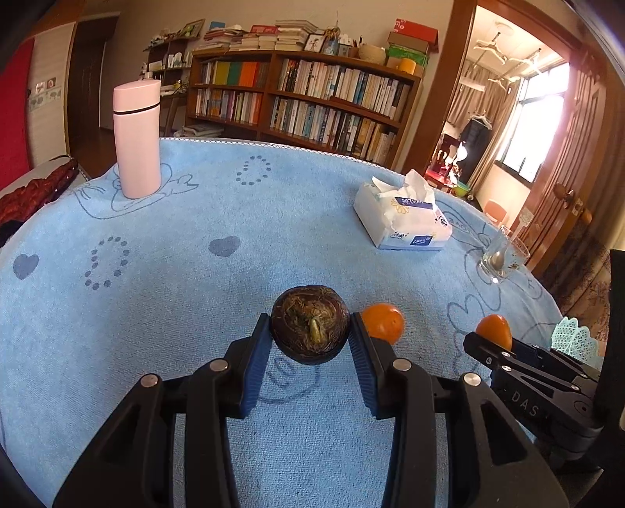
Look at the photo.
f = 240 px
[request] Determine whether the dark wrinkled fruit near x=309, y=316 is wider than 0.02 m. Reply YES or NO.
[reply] YES.
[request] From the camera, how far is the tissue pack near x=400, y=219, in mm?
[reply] 273 mm.
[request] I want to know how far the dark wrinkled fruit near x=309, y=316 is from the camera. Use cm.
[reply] 10.5 cm.
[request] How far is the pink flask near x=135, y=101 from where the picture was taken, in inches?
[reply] 6.9 in.
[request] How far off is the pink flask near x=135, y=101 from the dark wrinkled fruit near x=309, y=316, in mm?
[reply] 292 mm.
